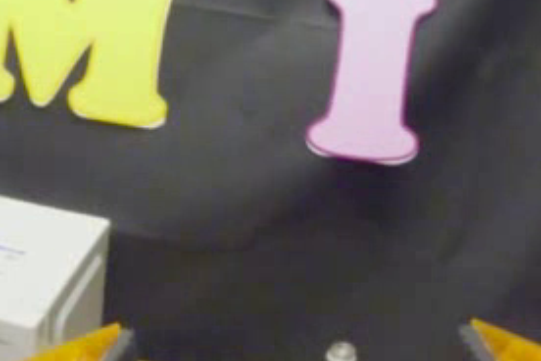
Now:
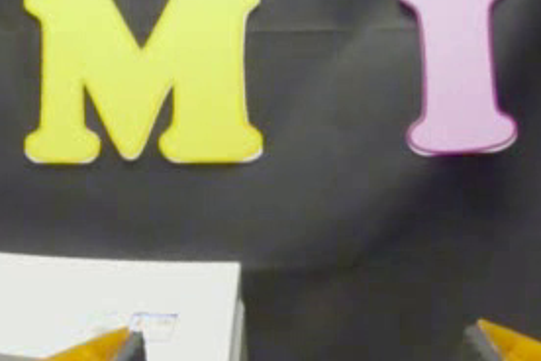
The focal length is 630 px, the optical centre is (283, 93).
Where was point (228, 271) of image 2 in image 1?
[97, 226]
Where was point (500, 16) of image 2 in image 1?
[425, 32]
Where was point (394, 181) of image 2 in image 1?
[287, 175]
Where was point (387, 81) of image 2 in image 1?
[298, 76]
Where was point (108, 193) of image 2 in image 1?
[12, 134]
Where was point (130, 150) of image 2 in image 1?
[40, 96]
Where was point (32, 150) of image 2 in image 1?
out of view
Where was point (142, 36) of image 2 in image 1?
out of view
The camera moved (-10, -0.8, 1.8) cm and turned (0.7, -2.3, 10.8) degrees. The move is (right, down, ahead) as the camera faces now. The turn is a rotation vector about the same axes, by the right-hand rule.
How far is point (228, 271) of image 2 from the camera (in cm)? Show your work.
In image 1: (97, 226)
Lens distortion: too large to triangulate
Depth ≈ 72.5 cm
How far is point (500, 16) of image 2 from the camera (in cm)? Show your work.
In image 1: (425, 32)
Lens distortion: too large to triangulate
Depth ≈ 89.6 cm
